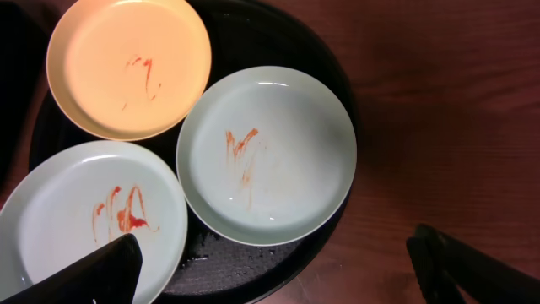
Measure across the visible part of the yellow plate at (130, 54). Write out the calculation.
Physical size: about 17.9 cm
Edges: (46, 70), (209, 70)
Size in pixels = 209 - 46 = 163 px
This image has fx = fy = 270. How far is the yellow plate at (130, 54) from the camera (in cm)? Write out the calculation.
Distance = focal length * physical size / size in pixels = 270 * 17.9 / 163 = 29.7 cm
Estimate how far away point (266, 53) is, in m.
0.324
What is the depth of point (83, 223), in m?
0.293
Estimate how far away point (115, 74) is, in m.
0.317
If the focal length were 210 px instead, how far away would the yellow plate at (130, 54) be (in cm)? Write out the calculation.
Distance = focal length * physical size / size in pixels = 210 * 17.9 / 163 = 23.1 cm
